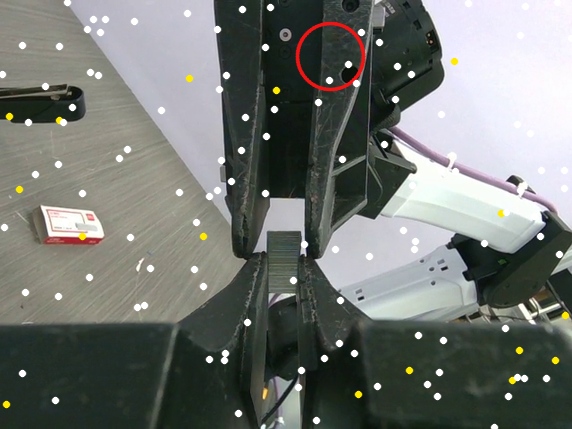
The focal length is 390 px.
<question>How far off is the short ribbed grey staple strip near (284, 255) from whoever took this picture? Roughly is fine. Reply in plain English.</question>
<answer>About 6 in from the camera.</answer>
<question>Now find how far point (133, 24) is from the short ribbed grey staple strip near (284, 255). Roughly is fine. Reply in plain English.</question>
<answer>I'd say 29 in.</answer>
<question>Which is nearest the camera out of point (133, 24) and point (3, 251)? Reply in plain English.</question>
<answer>Point (3, 251) is closest.</answer>
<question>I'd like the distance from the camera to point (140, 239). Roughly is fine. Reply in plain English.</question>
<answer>Maybe 21 in.</answer>
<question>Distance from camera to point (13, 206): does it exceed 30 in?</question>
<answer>No</answer>
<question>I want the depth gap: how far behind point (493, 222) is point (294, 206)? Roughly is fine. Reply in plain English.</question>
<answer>It's 16 in farther away.</answer>
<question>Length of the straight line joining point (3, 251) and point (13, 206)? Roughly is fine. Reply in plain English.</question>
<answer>My estimate is 2 in.</answer>
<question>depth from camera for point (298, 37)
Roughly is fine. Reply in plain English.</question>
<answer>7 in, roughly.</answer>
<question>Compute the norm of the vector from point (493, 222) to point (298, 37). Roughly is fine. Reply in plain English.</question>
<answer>Just about 12 in.</answer>
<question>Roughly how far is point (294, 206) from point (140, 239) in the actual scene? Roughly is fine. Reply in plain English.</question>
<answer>roughly 13 in</answer>
